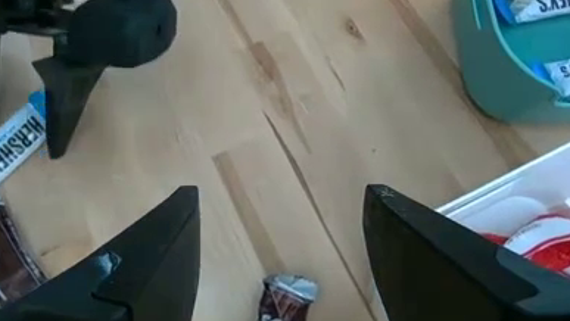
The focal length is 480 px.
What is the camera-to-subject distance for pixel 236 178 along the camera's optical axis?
0.303 m

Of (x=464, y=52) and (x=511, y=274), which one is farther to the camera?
(x=464, y=52)

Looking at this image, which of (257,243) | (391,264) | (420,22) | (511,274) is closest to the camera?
(511,274)

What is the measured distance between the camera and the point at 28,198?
297mm

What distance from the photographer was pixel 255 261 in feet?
0.945

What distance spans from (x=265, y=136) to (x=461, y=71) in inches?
5.36

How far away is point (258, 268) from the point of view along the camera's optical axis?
28.7 cm

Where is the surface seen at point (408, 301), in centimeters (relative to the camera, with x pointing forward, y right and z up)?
(8.8, 2.2, -2.5)

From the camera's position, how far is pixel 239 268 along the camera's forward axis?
0.940ft

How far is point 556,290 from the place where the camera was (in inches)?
2.56

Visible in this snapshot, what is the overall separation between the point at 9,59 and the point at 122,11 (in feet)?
0.491

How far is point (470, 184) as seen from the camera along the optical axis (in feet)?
0.997

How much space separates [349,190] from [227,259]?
85 mm

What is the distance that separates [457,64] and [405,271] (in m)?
0.271

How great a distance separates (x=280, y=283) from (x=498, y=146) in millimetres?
161

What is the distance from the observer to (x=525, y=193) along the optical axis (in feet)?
0.938

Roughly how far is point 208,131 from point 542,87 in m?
0.191

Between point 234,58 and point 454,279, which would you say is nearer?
point 454,279

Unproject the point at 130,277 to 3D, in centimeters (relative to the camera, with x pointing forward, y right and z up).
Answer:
(6.4, -2.1, -1.6)

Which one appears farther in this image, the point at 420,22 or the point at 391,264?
the point at 420,22

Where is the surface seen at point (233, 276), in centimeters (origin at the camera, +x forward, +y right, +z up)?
(28.5, -3.1, -6.7)

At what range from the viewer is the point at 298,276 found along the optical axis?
0.935 ft

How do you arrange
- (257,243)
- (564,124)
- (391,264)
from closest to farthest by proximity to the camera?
(391,264) < (257,243) < (564,124)
